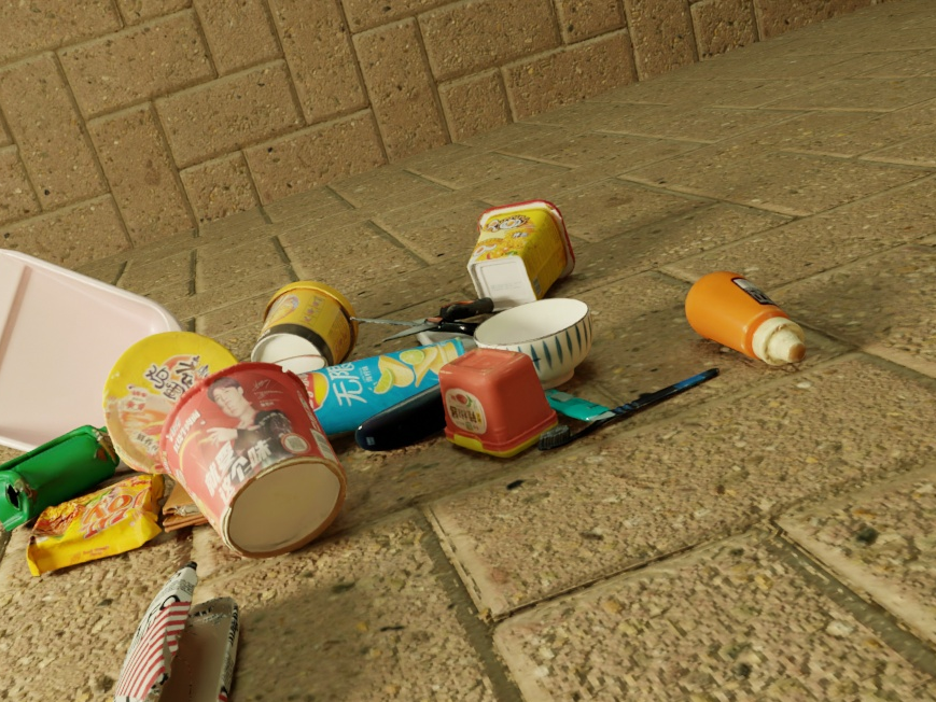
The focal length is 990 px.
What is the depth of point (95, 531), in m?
0.916
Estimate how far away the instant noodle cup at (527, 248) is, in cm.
126.2
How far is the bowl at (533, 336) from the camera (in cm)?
98.2
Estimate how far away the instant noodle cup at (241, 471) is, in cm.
80.5
